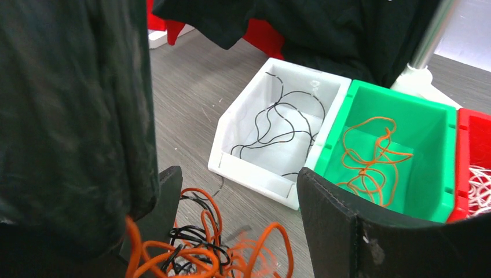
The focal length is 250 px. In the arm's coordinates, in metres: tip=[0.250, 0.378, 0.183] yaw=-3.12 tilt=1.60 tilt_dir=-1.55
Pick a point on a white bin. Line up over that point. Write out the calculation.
White bin: pixel (256, 171)
Going straight down, the gripper lands at: (247, 258)
Offset right in the picture ≈ 0.013 m
Offset up in the picture ≈ 0.082 m
Picture right, in the arm's axes = (cos(yaw), sin(yaw)) = (cos(-3.12), sin(-3.12)) = (-1.000, -0.022)
Picture up, in the arm's axes = (-sin(yaw), cos(yaw)) = (0.022, -1.000)
Move = offset right × picture right + offset up × picture up = 0.013 × (-1.000, -0.022) + 0.082 × (0.022, -1.000) = (-0.011, -0.082) m
Goal = tip + move = (0.250, 0.378) + (-0.011, -0.082) = (0.239, 0.296) m
Distance to move = √((-0.011)² + (-0.082)²) = 0.083 m
Lined up already (within 0.02 m)? 0.083 ≥ 0.02, so no
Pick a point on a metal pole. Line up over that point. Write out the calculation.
Metal pole: pixel (427, 46)
Going straight down, the gripper lands at: (247, 258)
Offset right in the picture ≈ 0.258 m
Offset up in the picture ≈ 0.244 m
Picture right, in the arm's axes = (cos(yaw), sin(yaw)) = (cos(-3.12), sin(-3.12)) = (-1.000, -0.022)
Picture up, in the arm's axes = (-sin(yaw), cos(yaw)) = (0.022, -1.000)
Move = offset right × picture right + offset up × picture up = 0.258 × (-1.000, -0.022) + 0.244 × (0.022, -1.000) = (-0.253, -0.250) m
Goal = tip + move = (0.250, 0.378) + (-0.253, -0.250) = (-0.003, 0.128) m
Distance to move = √((-0.253)² + (-0.250)²) = 0.356 m
Lined up already (within 0.02 m)? 0.356 ≥ 0.02, so no
